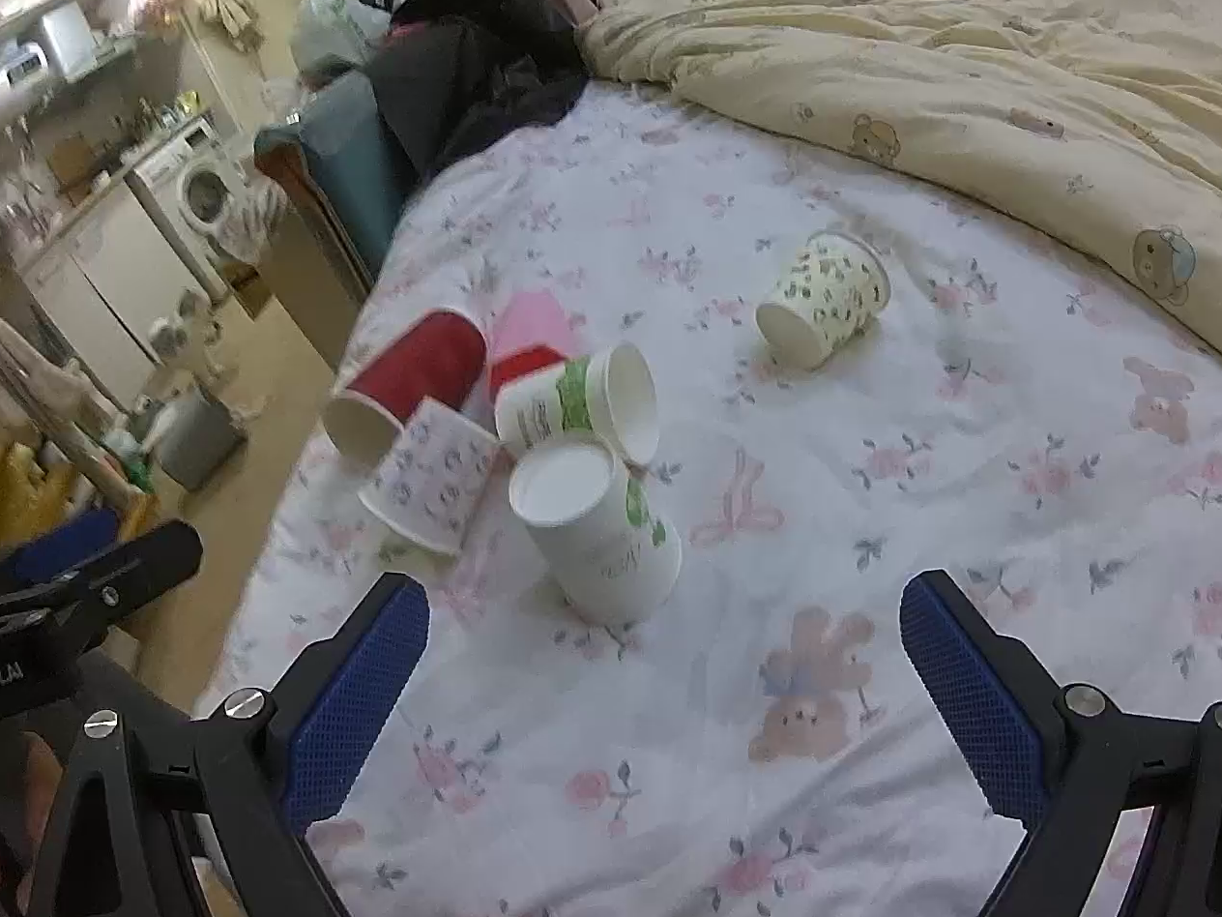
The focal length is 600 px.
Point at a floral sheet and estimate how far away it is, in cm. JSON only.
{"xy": [571, 799], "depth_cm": 22.9}
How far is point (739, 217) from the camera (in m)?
0.525
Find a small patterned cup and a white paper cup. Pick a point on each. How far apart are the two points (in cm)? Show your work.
Small patterned cup: at (834, 283), depth ≈ 35.5 cm
White paper cup: at (615, 554), depth ≈ 26.7 cm
Difference across the image ≈ 19.4 cm
Depth difference = 35.5 − 26.7 = 8.8 cm
Total distance = √(difference across the image² + depth difference²) = √(19.4² + 8.8²) = 21.3 cm
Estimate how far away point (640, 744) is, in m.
0.245
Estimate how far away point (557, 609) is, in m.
0.308
